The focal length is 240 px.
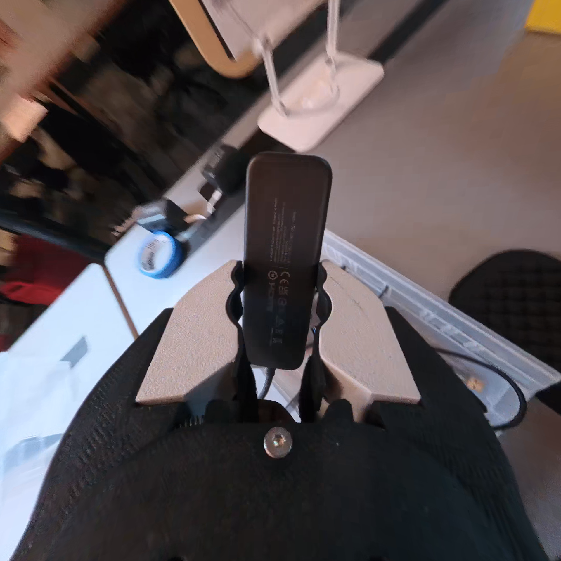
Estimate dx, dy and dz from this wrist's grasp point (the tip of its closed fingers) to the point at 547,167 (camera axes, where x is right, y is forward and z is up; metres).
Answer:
(0.347, 0.163, 0.137)

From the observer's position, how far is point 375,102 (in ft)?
1.411

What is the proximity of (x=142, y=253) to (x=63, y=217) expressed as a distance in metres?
2.224

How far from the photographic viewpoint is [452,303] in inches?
11.22

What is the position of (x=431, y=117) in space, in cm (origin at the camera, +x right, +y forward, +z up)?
(24.7, 38.4, 26.6)

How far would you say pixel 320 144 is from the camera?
444 millimetres

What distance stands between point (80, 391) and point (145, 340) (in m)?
0.527

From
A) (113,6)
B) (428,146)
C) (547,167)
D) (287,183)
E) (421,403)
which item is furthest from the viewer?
(113,6)

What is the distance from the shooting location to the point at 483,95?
0.366 meters

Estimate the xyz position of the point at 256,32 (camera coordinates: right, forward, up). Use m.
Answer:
(-0.033, 0.319, 0.336)

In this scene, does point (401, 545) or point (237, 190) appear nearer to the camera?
point (401, 545)

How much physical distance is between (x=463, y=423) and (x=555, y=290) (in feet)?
1.042

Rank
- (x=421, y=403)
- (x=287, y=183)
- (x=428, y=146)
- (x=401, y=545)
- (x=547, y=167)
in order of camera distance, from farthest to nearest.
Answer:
(x=428, y=146), (x=547, y=167), (x=287, y=183), (x=421, y=403), (x=401, y=545)

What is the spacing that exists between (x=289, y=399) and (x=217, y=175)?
39.6 centimetres

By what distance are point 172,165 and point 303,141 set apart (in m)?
1.647

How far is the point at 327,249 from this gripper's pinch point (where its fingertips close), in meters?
0.171

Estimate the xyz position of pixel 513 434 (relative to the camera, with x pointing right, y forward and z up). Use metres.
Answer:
(0.239, 0.241, -0.158)

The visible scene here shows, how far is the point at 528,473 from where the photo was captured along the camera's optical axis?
9.02 inches

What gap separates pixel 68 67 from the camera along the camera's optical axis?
1.067m

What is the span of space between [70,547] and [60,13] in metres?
2.094

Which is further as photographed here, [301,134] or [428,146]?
[301,134]

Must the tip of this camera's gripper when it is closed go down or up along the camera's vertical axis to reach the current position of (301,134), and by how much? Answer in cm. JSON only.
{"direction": "up", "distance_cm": 27.6}

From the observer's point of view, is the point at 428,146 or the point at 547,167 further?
the point at 428,146

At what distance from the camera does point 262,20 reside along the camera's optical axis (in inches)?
12.43

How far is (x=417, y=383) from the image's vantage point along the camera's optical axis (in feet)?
0.213

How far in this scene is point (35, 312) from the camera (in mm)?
1808

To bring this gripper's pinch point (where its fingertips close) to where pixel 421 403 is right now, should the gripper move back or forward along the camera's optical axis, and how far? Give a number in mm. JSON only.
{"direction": "back", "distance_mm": 83}
